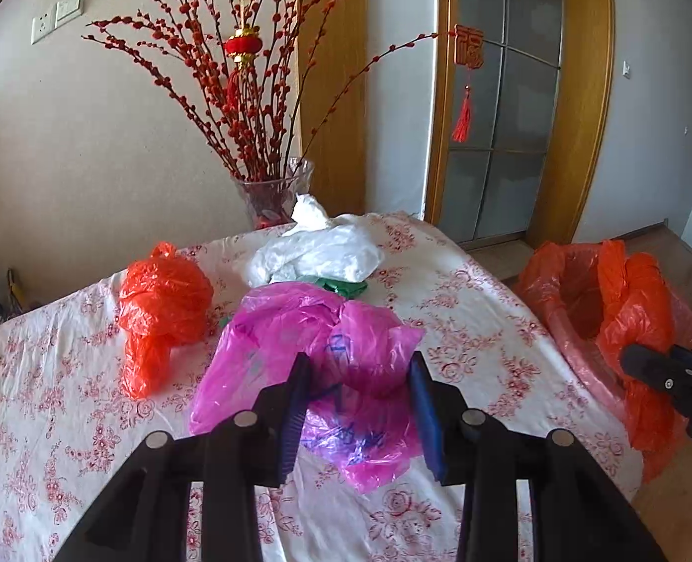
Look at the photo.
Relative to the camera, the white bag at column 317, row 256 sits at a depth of 20.6 cm.
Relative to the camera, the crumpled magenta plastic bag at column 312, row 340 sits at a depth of 11.9 cm.
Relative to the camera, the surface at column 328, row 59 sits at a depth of 54.8 cm.
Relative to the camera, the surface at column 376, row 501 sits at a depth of 13.6 cm.
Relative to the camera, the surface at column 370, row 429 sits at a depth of 10.4 cm.
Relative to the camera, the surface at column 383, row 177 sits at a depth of 79.9 cm.
